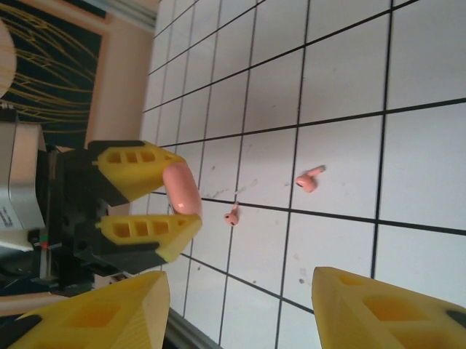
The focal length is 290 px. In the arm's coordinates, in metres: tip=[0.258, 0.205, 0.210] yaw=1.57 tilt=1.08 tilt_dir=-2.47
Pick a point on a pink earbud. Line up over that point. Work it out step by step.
Pink earbud: at (306, 181)
Spot straight below the gripper: (440, 269)
Error right in the image ≈ -0.103 m
Error up in the image ≈ 0.091 m
Image right, in the arm's axes = (cos(yaw), sin(yaw)) = (cos(1.57), sin(1.57)) = (0.001, 1.000)
Image up, in the arm's axes = (-sin(yaw), cos(yaw)) = (-1.000, 0.001)
Move = error right × image right + error up × image up = -0.103 × (0.001, 1.000) + 0.091 × (-1.000, 0.001) = (-0.091, -0.103) m
Target = tip + move = (0.258, 0.205) + (-0.091, -0.103) = (0.167, 0.102) m
Length of the move = √((-0.091)² + (-0.103)²) = 0.137 m
Lined up to begin with (within 0.02 m)? 0.137 ≥ 0.02, so no
